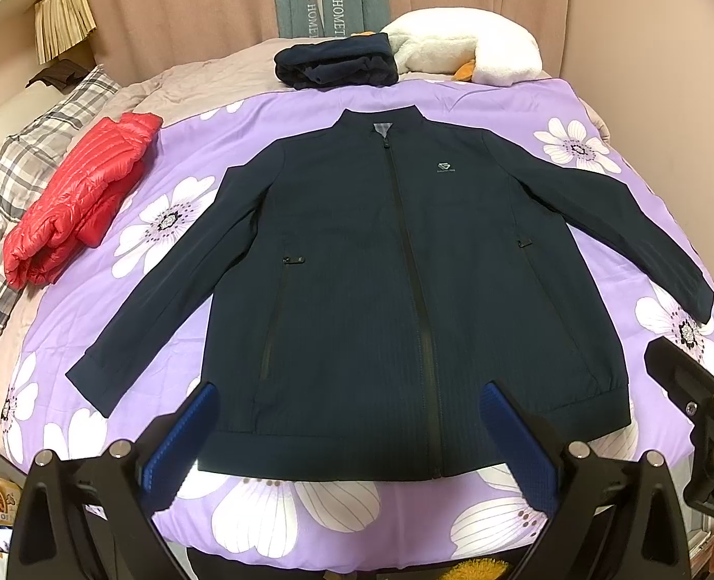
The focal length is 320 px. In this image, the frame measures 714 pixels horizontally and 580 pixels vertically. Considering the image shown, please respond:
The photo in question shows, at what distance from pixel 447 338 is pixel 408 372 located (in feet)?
0.182

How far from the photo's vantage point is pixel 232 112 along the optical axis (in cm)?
66.0

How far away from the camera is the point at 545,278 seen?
1.178ft

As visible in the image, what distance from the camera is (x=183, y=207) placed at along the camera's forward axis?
0.541 m

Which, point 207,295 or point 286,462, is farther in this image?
point 207,295

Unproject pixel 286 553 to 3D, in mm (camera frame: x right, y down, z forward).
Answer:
(-64, 246, 214)

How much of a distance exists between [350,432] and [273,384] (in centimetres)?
9.4

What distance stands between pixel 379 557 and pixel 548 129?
90.7 cm

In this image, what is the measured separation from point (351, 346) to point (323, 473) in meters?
0.134

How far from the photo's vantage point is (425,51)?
26.53 inches

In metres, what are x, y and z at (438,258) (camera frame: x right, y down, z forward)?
(0.102, -0.040, 0.387)

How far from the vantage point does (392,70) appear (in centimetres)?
63.8

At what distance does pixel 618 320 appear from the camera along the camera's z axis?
0.321m

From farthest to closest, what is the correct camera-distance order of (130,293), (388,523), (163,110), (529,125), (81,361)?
(163,110) > (529,125) > (130,293) > (81,361) > (388,523)

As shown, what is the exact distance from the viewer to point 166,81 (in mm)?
943

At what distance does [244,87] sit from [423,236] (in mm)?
769

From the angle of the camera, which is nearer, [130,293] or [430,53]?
[130,293]

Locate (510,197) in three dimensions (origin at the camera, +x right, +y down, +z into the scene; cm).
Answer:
(24.9, -14.9, 45.6)

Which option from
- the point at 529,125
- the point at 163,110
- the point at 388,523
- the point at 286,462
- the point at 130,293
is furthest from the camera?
the point at 163,110

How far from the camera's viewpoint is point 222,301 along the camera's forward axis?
0.383 meters

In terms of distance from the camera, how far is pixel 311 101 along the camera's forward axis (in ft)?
2.188

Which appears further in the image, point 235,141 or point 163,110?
point 163,110

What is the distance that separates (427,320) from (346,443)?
0.153 m
